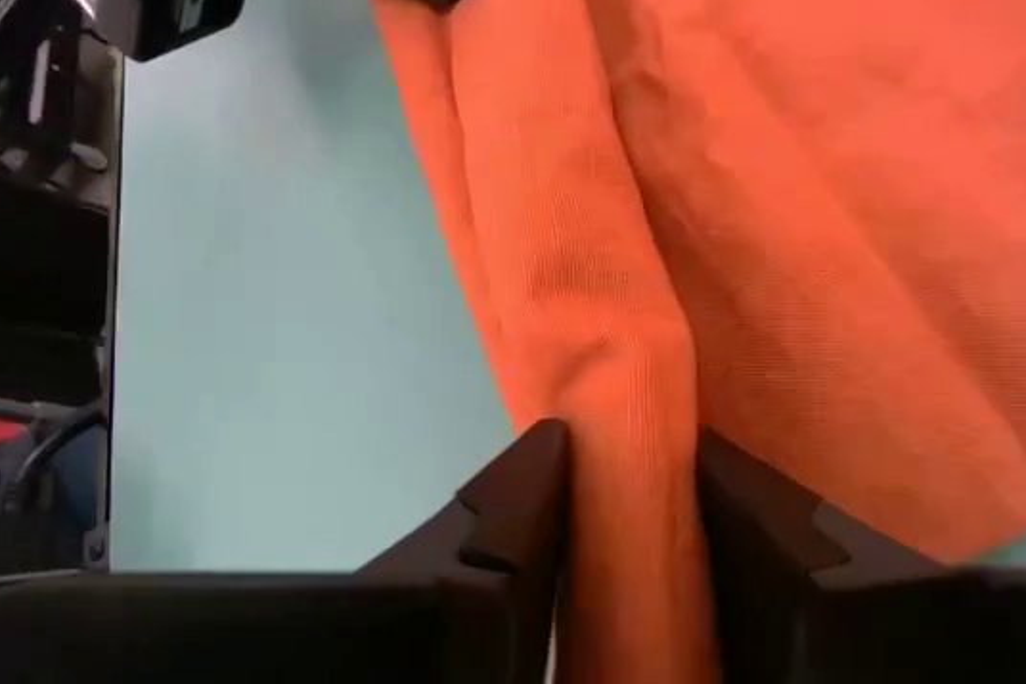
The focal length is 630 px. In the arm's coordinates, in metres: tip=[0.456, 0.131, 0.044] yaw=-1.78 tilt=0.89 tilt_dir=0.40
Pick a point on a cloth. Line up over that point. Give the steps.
Cloth: pixel (801, 198)
Going straight down, the gripper lands at: (619, 449)
Error right in the image ≈ 0.029 m
Error up in the image ≈ 0.054 m
Image right, in the arm's axes = (cos(yaw), sin(yaw)) = (cos(-1.78), sin(-1.78)) = (-0.208, -0.978)
Image up, in the arm's axes = (-sin(yaw), cos(yaw)) = (0.978, -0.208)
Move = error right × image right + error up × image up = 0.029 × (-0.208, -0.978) + 0.054 × (0.978, -0.208) = (0.047, -0.040) m
Target = tip + move = (0.456, 0.131) + (0.047, -0.040) = (0.503, 0.091) m
Length of the move = √(0.047² + (-0.040)²) = 0.062 m
Already lined up (within 0.02 m)? 0.062 ≥ 0.02, so no
